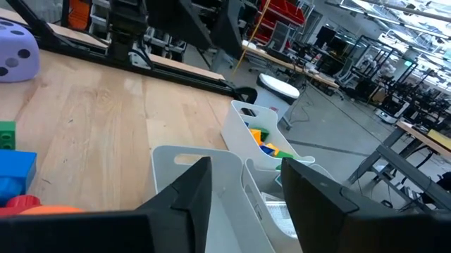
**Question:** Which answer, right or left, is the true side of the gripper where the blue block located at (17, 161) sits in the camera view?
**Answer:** left

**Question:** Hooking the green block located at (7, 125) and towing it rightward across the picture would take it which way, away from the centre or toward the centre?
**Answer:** toward the centre

